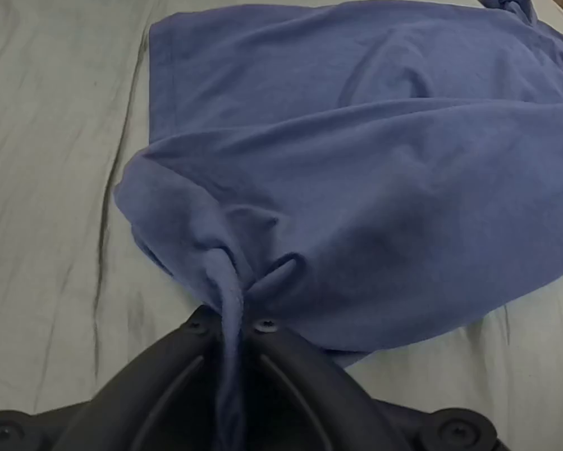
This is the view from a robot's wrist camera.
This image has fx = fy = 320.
Pixel column 265, row 237 lies at roughly 15.5 cm from the camera.
Seen from the camera, pixel column 343, row 90 lies further off than pixel column 13, row 338 by about 8.4 cm.
The range from the camera to pixel column 201, row 208 is 14.9 cm.
Pixel column 281, row 188 sits 17.2 cm from the camera.
The z-distance from the camera to pixel column 182, row 302 is 15.2 cm.
The vector from pixel column 343, row 90 to pixel column 13, row 338 has a length of 26.5 cm.
